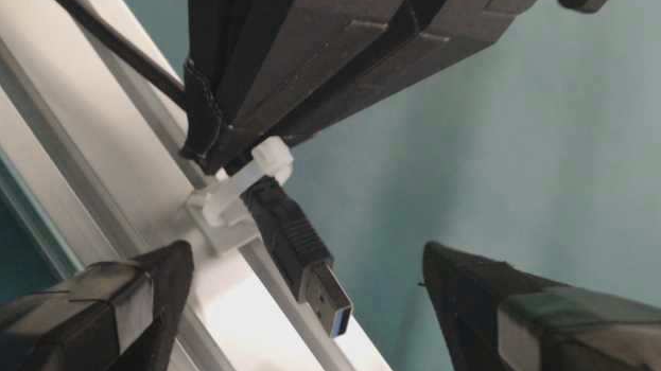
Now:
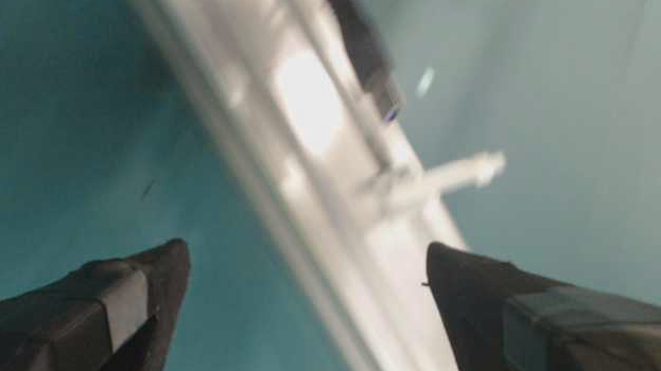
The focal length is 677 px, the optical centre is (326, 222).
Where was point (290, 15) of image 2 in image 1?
[299, 333]
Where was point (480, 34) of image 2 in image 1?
[536, 256]
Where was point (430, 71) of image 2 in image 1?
hidden
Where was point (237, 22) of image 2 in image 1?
[230, 366]
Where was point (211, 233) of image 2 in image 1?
out of view
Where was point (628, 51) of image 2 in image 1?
out of view
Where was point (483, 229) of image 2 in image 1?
out of view
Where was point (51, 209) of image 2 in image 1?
out of view
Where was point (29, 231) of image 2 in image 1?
out of view
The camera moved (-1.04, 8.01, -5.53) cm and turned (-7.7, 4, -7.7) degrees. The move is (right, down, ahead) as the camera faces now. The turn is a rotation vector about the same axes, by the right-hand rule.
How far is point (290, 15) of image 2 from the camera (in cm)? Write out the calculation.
Match in image 1: (299, 333)
Lens distortion: small
Without the rotation = (299, 333) rotated by (7.7, -4, 7.7) degrees = (244, 234)
Parallax in y = 234 - 15 = 219 px
Pixels from centre = 234 - 222 = 12 px
Depth = (focal length * move down - pixels from centre * move ahead) / parallax = (677 * 8.01 - 12 * (-5.53)) / 219 = (5422.77 - (-66.36)) / 219 = 5489.13 / 219 = 25.1 cm
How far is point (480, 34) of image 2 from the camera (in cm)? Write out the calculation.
Match in image 1: (536, 256)
Lens distortion: small
Without the rotation = (536, 256) rotated by (7.7, -4, 7.7) degrees = (485, 190)
Parallax in y = 190 - 34 = 156 px
Pixels from centre = 190 - 222 = -32 px
Depth = (focal length * move down - pixels from centre * move ahead) / parallax = (677 * 8.01 - (-32) * (-5.53)) / 156 = (5422.77 - 176.96) / 156 = 5245.81 / 156 = 33.6 cm
